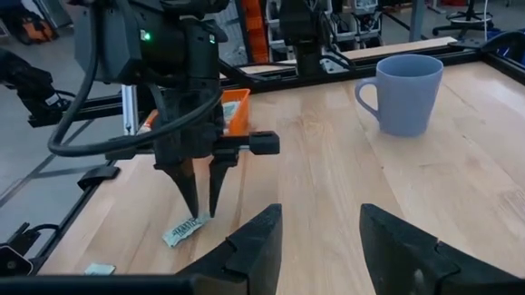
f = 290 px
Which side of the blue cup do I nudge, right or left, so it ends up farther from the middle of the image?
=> Left.
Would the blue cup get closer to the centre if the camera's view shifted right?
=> Yes.
